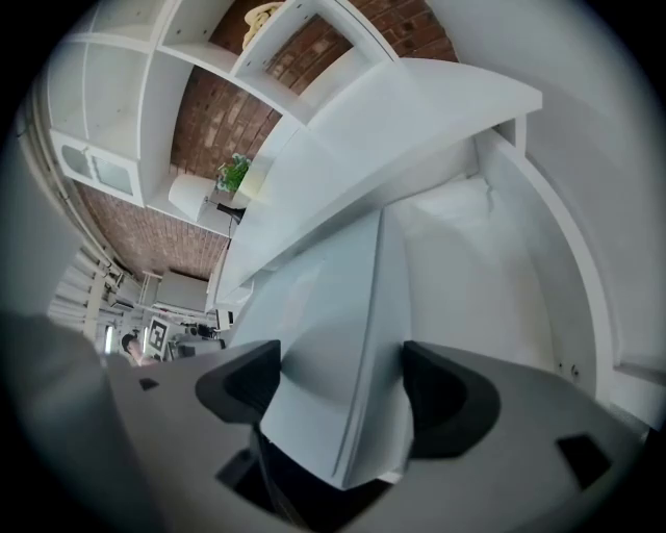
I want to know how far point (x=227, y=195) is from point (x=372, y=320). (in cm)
110.0
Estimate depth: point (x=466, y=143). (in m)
0.088
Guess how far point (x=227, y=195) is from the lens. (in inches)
31.2
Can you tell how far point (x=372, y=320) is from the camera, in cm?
8.6
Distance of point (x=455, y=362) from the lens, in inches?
2.0
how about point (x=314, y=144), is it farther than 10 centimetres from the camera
yes
